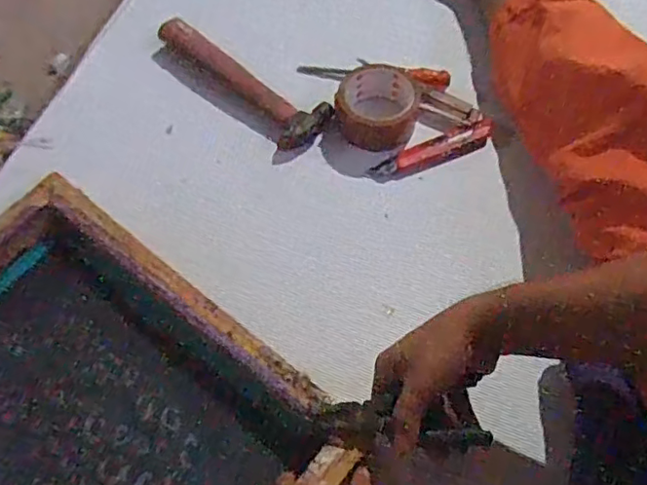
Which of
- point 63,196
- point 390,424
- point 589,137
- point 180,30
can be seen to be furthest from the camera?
point 180,30

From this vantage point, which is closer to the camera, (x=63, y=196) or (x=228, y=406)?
(x=228, y=406)

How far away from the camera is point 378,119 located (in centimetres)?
69.6

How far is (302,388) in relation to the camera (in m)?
0.529

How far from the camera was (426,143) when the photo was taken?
0.690 metres

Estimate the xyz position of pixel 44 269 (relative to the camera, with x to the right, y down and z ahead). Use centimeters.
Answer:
(-28.7, 2.8, 59.3)

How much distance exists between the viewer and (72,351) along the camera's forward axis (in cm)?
57.4

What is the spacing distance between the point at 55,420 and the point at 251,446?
0.643 ft

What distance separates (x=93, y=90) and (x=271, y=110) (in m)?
0.229

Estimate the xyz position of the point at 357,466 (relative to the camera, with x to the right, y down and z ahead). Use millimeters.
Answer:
(29, 195, 502)

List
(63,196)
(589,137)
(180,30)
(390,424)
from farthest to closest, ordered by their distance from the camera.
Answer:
(180,30)
(63,196)
(589,137)
(390,424)

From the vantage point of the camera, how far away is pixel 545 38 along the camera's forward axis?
656 mm

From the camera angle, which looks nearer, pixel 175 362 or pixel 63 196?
pixel 175 362

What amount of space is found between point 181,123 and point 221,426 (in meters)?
0.368

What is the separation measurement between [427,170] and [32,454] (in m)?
0.504

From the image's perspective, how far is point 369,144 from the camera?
696mm

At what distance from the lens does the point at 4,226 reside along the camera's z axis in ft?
2.010

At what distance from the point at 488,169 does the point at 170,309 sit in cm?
38.9

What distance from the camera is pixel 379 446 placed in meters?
0.507

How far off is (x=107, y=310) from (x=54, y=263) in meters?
0.077

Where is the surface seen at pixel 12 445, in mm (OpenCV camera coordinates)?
(-293, 191, 543)

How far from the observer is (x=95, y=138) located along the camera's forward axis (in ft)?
2.324

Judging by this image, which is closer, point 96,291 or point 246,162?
point 96,291
